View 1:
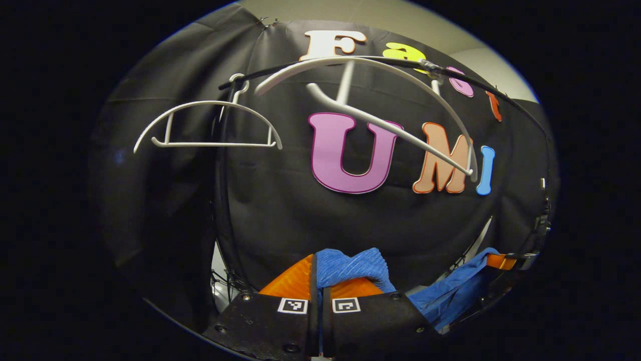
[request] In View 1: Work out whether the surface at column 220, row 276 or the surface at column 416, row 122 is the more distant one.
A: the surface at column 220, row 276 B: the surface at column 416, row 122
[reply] A
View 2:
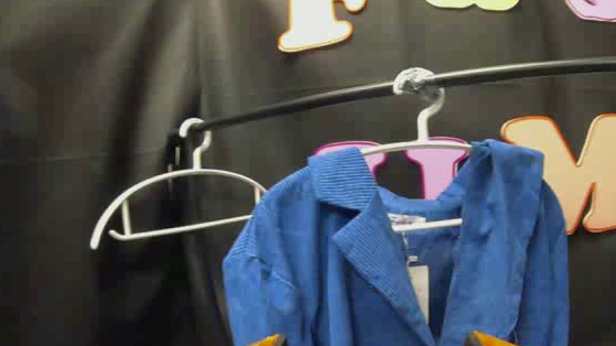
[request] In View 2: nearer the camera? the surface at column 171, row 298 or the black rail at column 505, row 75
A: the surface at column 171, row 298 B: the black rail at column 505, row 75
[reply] B
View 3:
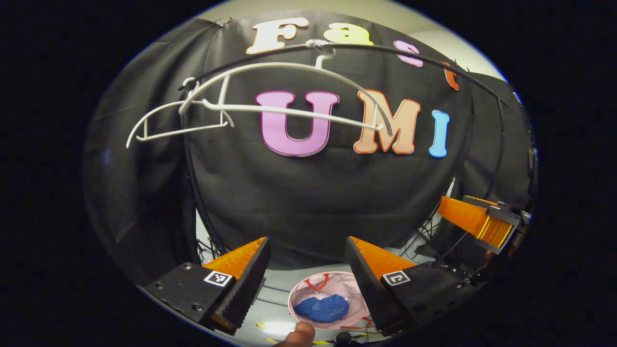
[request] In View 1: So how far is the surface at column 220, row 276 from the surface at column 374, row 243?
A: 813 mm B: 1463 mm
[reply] A
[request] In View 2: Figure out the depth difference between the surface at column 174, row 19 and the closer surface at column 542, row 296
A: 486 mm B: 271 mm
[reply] A
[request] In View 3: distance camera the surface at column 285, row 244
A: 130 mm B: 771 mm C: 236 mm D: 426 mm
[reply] B
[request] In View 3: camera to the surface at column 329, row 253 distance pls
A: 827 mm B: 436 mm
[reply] A
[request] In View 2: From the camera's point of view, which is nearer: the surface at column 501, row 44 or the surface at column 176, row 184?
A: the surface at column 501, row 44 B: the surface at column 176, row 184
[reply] A
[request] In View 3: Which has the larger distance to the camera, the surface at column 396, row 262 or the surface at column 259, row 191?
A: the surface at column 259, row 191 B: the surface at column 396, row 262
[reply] A
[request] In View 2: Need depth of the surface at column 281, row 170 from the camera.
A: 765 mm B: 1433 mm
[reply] A
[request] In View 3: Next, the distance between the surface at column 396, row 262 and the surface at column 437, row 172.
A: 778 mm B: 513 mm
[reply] A
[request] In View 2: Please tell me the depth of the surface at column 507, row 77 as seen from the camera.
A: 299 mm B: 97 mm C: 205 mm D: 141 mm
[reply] A
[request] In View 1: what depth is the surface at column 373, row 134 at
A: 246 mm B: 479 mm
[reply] B
